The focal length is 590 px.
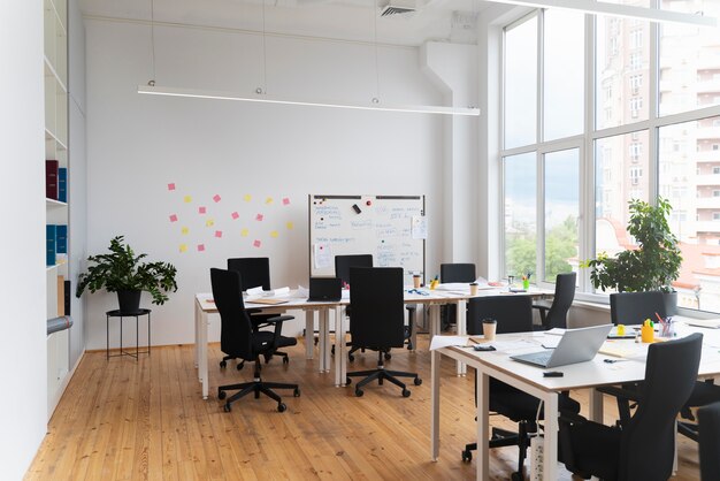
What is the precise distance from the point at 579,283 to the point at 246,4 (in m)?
5.02

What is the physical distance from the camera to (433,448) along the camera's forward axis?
354 cm

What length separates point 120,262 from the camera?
249 inches

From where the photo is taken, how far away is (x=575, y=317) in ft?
20.5

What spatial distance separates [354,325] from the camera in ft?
16.5

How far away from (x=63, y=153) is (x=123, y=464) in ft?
9.95

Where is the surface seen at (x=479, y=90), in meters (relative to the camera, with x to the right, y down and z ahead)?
(1.63, -2.05, 8.00)

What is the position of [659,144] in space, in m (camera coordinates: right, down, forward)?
(2.79, -0.90, 5.45)

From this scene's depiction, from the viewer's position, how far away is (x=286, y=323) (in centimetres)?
757

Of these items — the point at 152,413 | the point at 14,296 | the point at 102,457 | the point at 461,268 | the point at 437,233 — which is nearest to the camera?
the point at 14,296

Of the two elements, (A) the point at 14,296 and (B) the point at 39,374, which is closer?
(A) the point at 14,296

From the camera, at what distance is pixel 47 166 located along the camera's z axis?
181 inches

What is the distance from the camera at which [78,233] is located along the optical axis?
235 inches

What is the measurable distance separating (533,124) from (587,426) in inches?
208

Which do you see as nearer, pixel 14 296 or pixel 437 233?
pixel 14 296

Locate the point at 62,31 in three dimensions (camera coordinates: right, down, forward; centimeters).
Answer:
(-260, -182, 511)

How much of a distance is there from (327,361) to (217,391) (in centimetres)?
121

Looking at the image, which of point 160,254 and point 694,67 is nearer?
point 694,67

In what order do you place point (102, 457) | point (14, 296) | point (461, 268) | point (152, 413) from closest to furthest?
point (14, 296), point (102, 457), point (152, 413), point (461, 268)

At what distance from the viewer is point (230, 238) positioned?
724 centimetres

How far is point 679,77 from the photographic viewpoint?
5250 mm

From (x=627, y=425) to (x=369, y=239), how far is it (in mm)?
5490

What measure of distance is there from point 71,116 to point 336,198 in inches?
125
